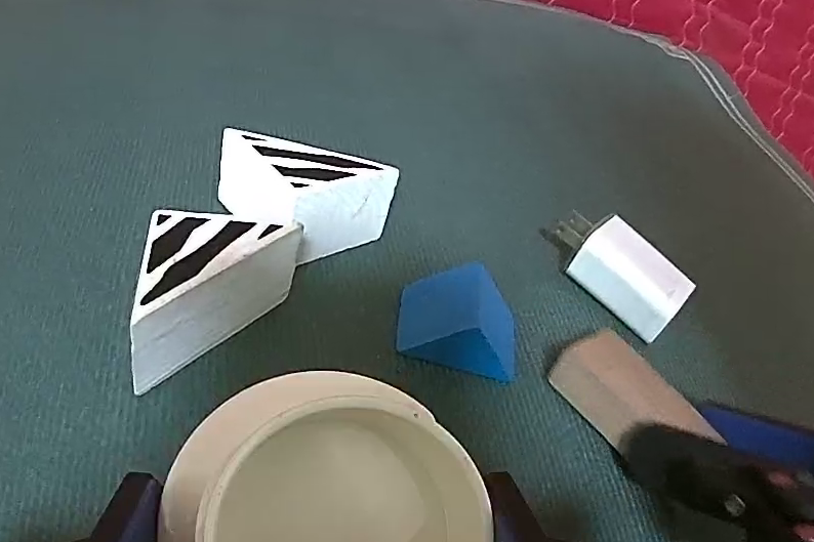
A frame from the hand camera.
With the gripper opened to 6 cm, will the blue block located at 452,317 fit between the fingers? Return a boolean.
True
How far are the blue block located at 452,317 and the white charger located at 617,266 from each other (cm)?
7.3
